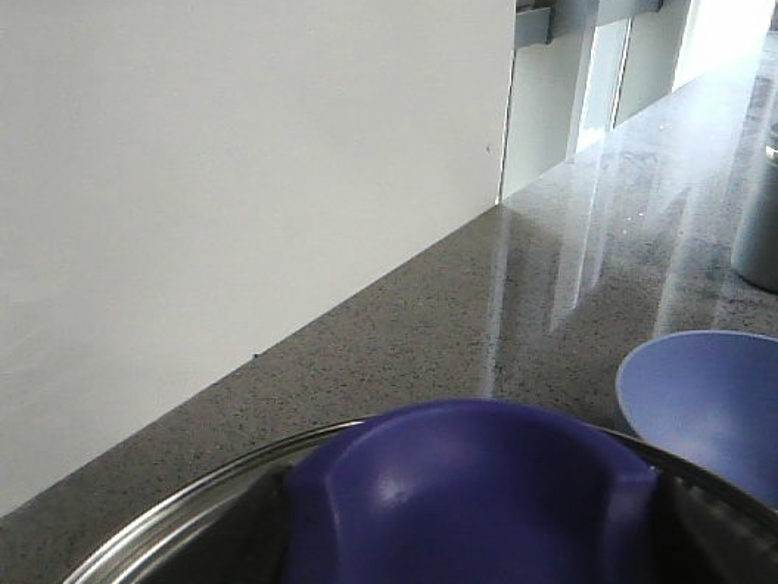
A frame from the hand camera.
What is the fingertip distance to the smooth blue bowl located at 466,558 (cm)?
0.8 cm
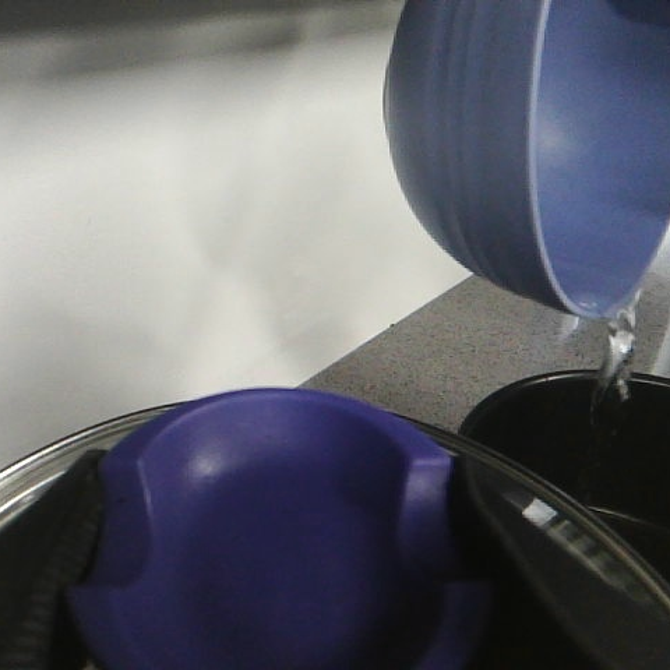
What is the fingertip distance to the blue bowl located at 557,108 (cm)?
25.1 cm
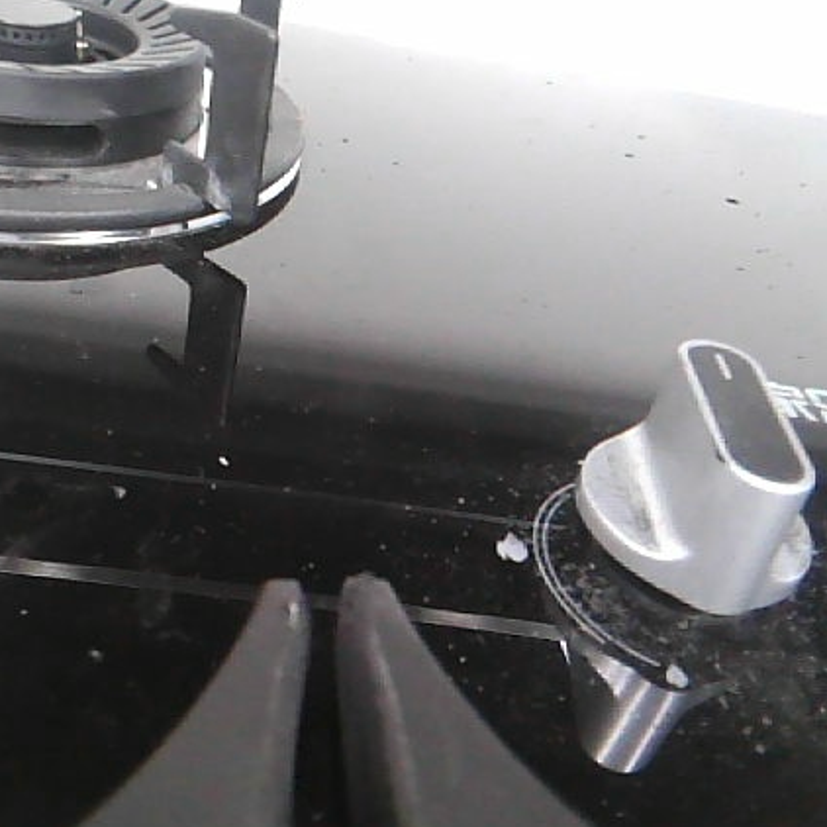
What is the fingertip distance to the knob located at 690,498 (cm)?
8.0 cm
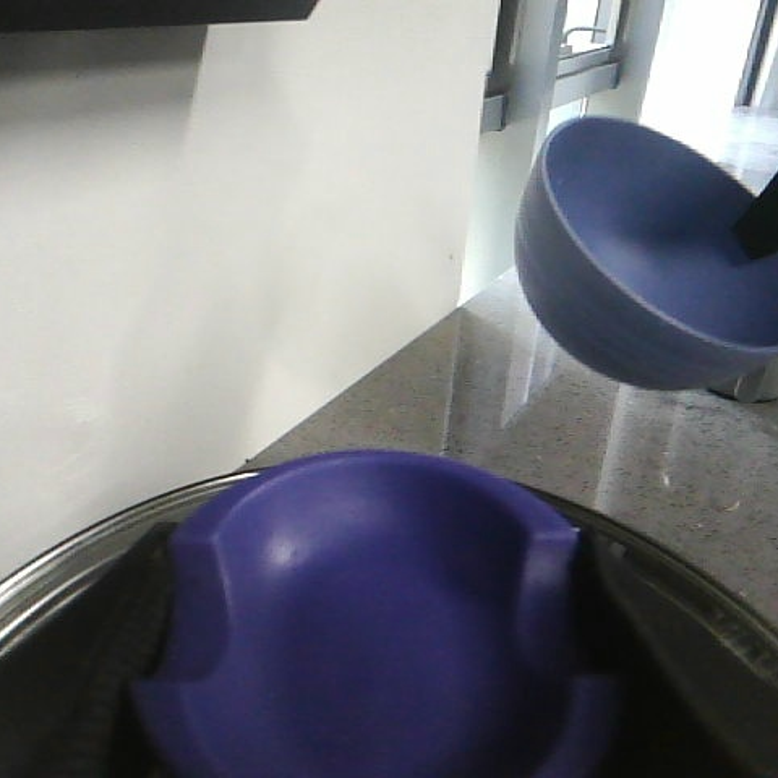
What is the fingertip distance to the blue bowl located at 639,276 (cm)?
34.3 cm
